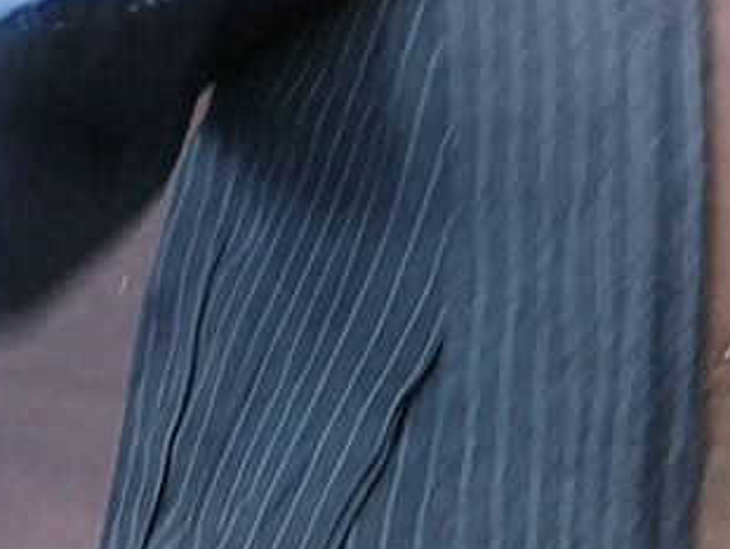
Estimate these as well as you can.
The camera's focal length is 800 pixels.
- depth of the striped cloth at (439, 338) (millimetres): 265
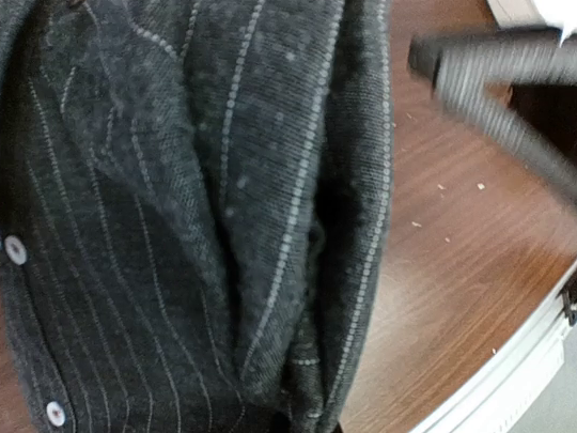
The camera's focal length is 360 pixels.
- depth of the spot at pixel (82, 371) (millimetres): 108
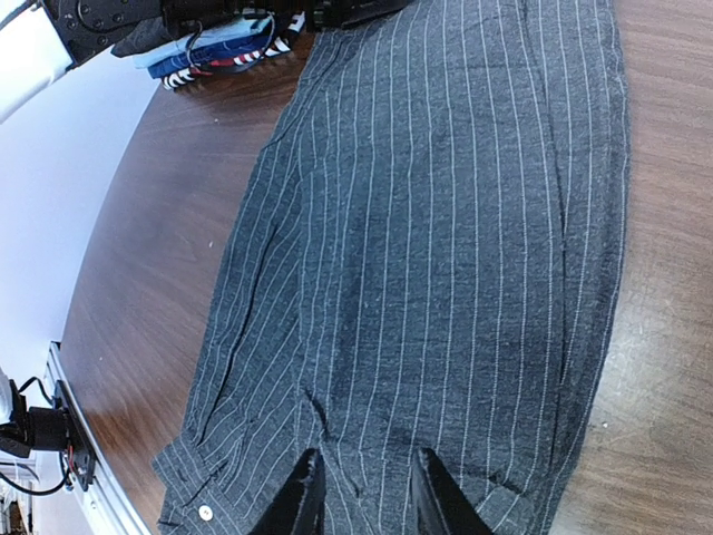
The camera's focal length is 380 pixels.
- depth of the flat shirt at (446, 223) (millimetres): 184
